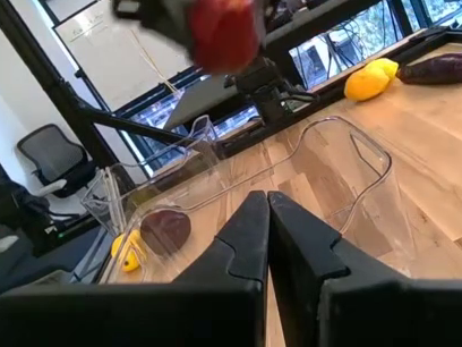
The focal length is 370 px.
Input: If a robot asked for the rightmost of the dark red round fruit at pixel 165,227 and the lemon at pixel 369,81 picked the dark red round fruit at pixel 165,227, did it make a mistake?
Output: yes
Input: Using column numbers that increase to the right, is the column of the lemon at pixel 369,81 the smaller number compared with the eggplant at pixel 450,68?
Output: yes
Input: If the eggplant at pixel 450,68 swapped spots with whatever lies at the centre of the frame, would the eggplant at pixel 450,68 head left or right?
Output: left
